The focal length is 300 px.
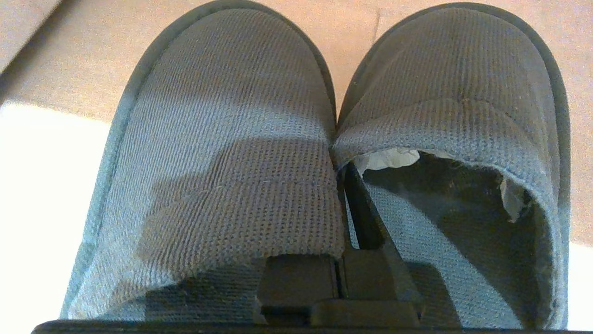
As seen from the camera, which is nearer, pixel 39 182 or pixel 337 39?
pixel 39 182

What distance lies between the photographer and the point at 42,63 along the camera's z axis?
27.3cm

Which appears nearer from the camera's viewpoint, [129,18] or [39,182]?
[39,182]

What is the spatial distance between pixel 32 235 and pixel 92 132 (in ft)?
0.299

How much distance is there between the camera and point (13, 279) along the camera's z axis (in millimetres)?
219

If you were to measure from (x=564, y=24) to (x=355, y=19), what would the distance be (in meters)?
0.219

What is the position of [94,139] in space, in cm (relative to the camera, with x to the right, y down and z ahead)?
(-17.4, -2.4, 25.6)

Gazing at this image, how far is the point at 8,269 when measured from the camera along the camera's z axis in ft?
0.725

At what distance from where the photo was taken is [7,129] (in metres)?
0.255

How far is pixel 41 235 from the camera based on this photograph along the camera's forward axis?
0.743ft

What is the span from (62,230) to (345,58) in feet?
0.943

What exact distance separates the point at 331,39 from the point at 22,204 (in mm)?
308

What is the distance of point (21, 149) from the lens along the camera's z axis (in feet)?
0.819

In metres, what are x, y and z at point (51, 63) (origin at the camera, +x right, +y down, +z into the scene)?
(-0.227, -0.095, 0.274)

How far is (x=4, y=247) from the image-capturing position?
0.226 metres

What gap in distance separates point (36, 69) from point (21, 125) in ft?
0.180

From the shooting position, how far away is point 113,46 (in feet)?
0.937

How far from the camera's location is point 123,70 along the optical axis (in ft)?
0.914

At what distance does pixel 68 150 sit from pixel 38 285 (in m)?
0.107

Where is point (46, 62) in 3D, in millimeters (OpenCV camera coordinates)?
(-231, -95, 274)
